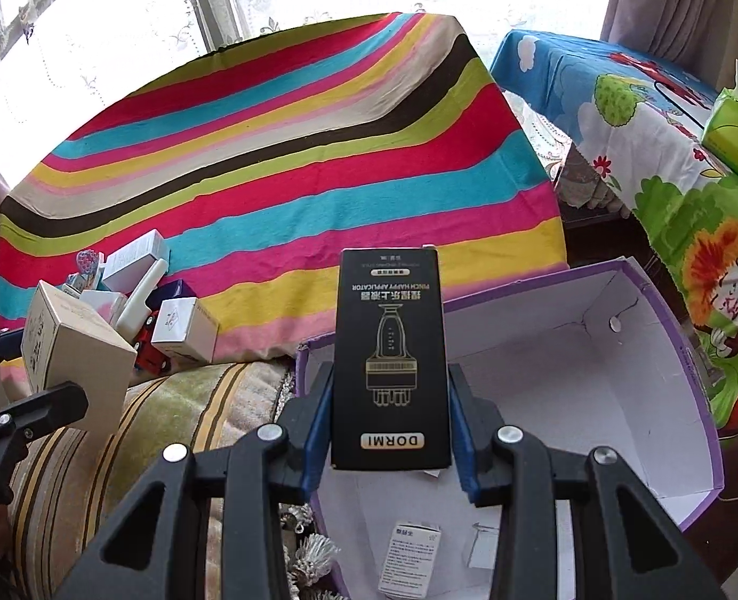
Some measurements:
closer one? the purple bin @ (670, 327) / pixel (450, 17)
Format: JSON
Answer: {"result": "purple bin @ (670, 327)"}
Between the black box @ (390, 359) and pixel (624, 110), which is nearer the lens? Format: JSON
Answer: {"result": "black box @ (390, 359)"}
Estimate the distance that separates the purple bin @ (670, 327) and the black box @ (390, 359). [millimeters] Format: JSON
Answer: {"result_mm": 265}
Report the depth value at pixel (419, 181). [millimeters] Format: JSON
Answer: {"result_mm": 337}
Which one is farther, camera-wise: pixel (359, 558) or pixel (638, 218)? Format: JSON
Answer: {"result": "pixel (638, 218)"}
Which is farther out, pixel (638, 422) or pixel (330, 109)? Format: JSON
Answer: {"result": "pixel (330, 109)"}
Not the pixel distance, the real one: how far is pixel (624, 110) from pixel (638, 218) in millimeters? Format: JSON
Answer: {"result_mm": 144}
